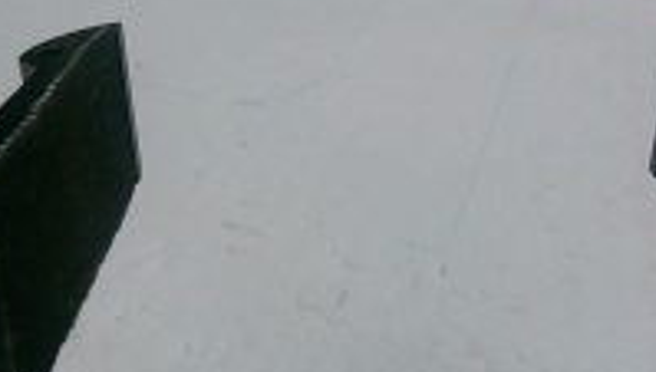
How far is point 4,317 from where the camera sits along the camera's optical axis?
0.07m

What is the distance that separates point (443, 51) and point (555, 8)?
83 millimetres

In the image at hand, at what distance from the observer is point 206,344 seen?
18.4 cm

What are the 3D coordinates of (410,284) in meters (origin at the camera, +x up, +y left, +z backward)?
(-0.027, -0.023, -0.201)

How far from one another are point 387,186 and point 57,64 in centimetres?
15.7

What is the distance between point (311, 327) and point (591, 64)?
188 mm

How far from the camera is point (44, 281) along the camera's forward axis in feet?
0.27

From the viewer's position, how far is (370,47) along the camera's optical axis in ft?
1.03

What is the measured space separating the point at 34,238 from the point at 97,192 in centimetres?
1.7

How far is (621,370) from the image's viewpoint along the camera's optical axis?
178 millimetres

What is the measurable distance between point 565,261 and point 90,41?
15.6 cm

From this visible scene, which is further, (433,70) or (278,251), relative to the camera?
(433,70)

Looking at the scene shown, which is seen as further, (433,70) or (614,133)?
(433,70)

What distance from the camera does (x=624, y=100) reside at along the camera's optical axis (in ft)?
0.92

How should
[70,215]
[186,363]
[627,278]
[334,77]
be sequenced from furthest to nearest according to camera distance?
[334,77] → [627,278] → [186,363] → [70,215]

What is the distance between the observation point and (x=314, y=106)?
274 millimetres

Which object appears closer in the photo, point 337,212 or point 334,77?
point 337,212

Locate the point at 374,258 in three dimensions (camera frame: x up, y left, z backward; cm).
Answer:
(-2.0, -1.3, -20.9)

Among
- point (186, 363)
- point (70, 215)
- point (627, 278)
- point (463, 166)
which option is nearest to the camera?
point (70, 215)

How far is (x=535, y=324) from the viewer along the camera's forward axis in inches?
7.47

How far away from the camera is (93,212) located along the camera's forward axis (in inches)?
3.78

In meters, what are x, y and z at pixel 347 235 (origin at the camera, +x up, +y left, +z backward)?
(-0.014, -0.006, -0.217)

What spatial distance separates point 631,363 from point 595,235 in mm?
48
